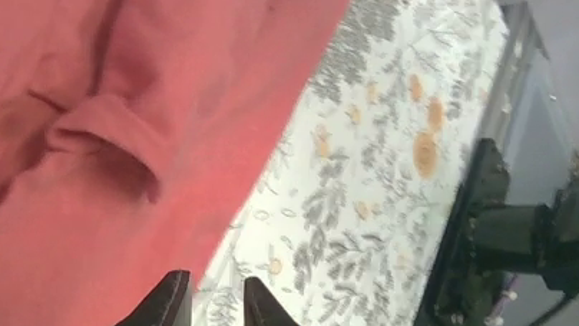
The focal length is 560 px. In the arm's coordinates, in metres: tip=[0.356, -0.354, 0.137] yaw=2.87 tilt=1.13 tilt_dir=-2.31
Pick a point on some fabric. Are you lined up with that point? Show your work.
Fabric: pixel (145, 17)
Spot straight below the gripper: (22, 272)
Offset right in the picture ≈ 0.035 m
Offset up in the picture ≈ 0.106 m
Picture right, in the arm's axes = (cos(yaw), sin(yaw)) = (cos(2.87), sin(2.87)) = (-0.963, 0.268)
Picture up, in the arm's axes = (-sin(yaw), cos(yaw)) = (-0.268, -0.963)
Move = offset right × picture right + offset up × picture up = 0.035 × (-0.963, 0.268) + 0.106 × (-0.268, -0.963) = (-0.062, -0.093) m
New position = tip + move = (0.356, -0.354) + (-0.062, -0.093) = (0.294, -0.447) m
Length of the move = √((-0.062)² + (-0.093)²) = 0.112 m
Lined up (within 0.02 m)? 0.112 ≥ 0.02, so no
